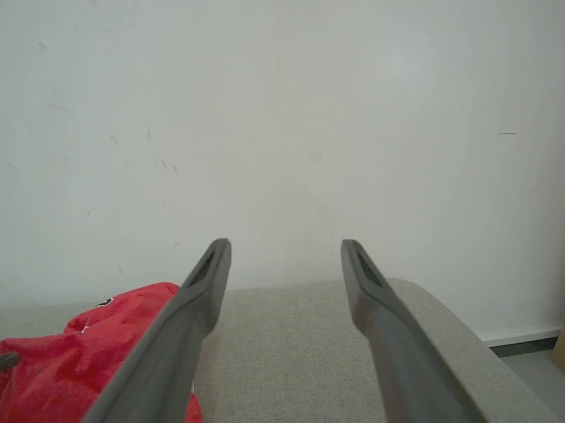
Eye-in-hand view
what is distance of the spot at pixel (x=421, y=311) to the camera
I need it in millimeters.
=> Roughly 417 mm
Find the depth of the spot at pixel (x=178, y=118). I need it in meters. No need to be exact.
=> Roughly 0.51 m
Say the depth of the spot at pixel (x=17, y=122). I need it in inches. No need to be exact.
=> Roughly 20 in
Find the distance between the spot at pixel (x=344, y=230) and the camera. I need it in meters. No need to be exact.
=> Roughly 0.60 m
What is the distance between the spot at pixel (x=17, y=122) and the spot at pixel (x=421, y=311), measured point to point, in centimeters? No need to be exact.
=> Roughly 74 cm
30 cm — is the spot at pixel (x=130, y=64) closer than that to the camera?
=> Nope
